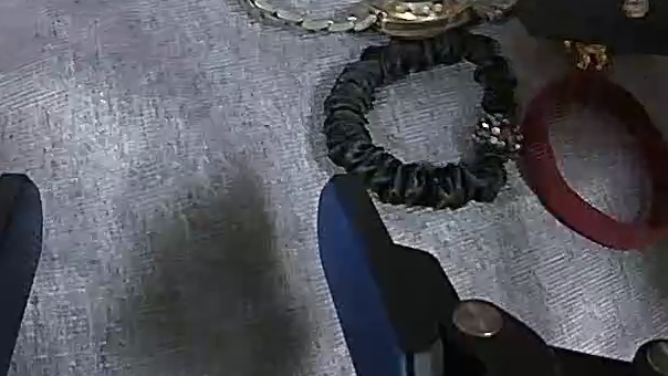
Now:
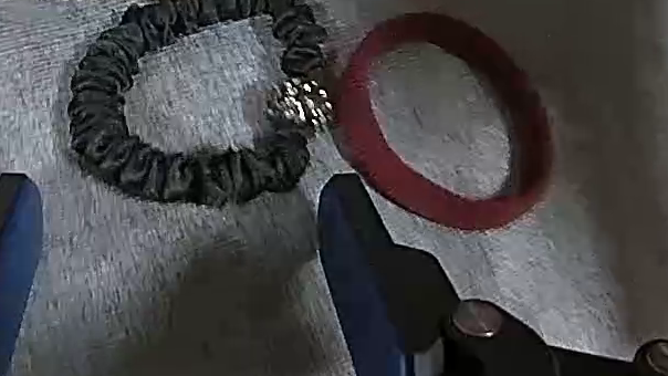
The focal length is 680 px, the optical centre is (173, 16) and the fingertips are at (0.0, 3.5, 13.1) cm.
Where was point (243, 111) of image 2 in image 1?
[452, 138]
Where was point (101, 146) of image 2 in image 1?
[357, 153]
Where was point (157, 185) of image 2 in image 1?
[400, 187]
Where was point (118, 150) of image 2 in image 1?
[371, 158]
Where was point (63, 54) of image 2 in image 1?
[312, 80]
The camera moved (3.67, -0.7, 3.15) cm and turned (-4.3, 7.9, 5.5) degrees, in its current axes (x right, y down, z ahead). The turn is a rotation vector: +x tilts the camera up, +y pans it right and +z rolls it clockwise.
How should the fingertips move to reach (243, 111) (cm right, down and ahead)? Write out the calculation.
In image 1: (452, 138)
Lens distortion: too large to triangulate
Depth by eye ~ 14.2 cm
Right of the camera = (x - centre x) * depth / focal length = (243 - 173) * 14.2 / 680 = 1.5 cm
Down from the camera = (y - centre y) * depth / focal length = (111 - 16) * 14.2 / 680 = 2.0 cm
Offset = (right, down, depth) - fingertips = (1.5, 2.0, 14.2) - (0.0, 3.5, 13.1) = (1.5, -1.5, 1.1) cm
Between the fingers? maybe
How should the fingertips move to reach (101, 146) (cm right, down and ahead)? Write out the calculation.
In image 1: (357, 153)
Lens distortion: small
Corrected for the turn = (357, 153) rotated by (4.3, -7.9, -5.5) degrees = (267, 84)
Disparity in x = 267 - 101 = 166 px
Pixels from centre = 267 - 173 = 94 px
Depth = (focal length * move right - pixels from centre * move ahead) / disparity = (680 * 3.67 - 94 * 3.15) / 166 = (2495.6 - 296.1) / 166 = 2199.5 / 166 = 13.2 cm
Right of the camera = (x - centre x) * depth / focal length = (101 - 173) * 13.2 / 680 = -1.4 cm
Down from the camera = (y - centre y) * depth / focal length = (146 - 16) * 13.2 / 680 = 2.5 cm
Offset = (right, down, depth) - fingertips = (-1.4, 2.5, 13.2) - (0.0, 3.5, 13.1) = (-1.4, -1.0, 0.1) cm
Between the fingers? yes
